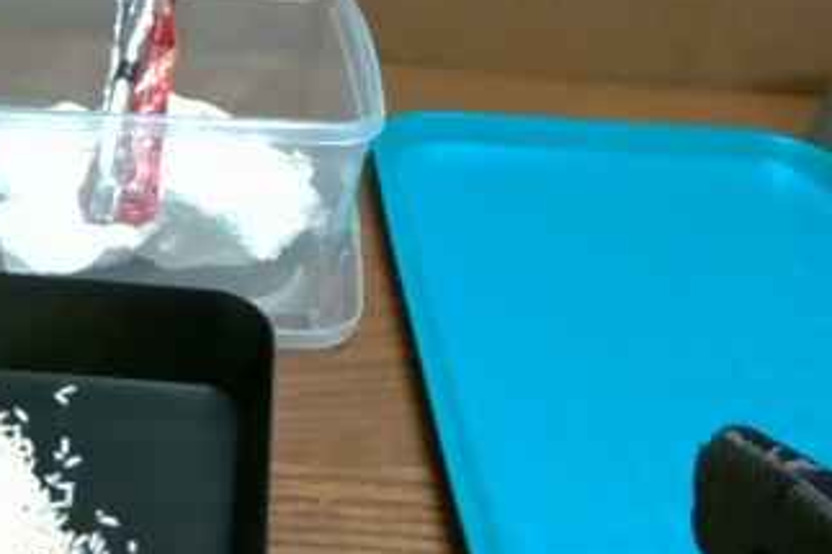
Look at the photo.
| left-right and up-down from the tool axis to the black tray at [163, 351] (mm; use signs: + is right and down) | [-52, 131] |
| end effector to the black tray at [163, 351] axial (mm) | 184 |
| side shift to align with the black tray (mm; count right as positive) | -52 |
